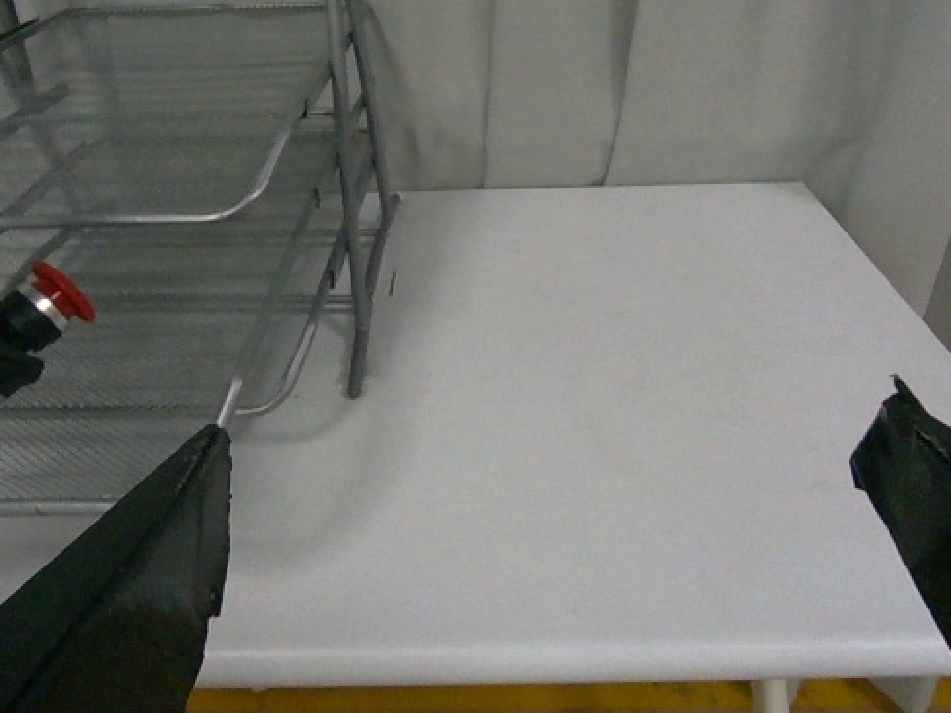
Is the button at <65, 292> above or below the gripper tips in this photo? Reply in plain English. The button at <65, 292> appears above the gripper tips in the photo.
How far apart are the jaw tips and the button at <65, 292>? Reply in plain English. It measures 12.9 inches.
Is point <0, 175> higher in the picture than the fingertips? Yes.
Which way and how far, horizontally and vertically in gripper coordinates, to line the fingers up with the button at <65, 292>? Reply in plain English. It's 7.6 inches to the left and 5.1 inches down.
